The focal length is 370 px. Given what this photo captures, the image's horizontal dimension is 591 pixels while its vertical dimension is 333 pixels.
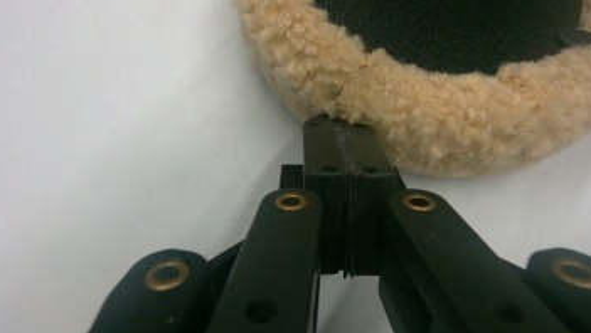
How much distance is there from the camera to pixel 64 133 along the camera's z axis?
0.115 m

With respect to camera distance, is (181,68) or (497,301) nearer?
(497,301)

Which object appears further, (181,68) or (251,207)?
(181,68)

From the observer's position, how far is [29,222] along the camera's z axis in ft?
0.338

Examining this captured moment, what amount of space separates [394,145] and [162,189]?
6.7cm

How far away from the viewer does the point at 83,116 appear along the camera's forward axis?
0.385 ft

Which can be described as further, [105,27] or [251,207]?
[105,27]

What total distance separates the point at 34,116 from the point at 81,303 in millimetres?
62

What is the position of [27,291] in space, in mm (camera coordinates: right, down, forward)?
(-68, 32, 95)

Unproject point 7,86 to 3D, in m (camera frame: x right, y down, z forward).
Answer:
(-0.094, -0.026, 0.122)

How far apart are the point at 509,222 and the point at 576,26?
57mm

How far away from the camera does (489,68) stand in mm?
90

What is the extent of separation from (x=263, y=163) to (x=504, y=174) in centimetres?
7.4

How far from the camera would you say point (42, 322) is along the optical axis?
9.3 centimetres

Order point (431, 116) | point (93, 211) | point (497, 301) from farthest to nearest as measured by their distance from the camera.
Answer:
1. point (93, 211)
2. point (431, 116)
3. point (497, 301)

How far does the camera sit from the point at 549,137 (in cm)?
8.5

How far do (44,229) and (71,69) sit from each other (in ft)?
0.182

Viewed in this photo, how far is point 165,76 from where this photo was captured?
4.90 inches

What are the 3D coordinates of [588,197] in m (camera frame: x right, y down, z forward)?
(0.089, 0.010, 0.107)

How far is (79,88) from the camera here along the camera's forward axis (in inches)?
4.79

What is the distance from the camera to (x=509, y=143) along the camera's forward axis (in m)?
0.084

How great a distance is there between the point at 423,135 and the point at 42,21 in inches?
5.48

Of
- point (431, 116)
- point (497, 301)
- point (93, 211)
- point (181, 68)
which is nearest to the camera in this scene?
point (497, 301)
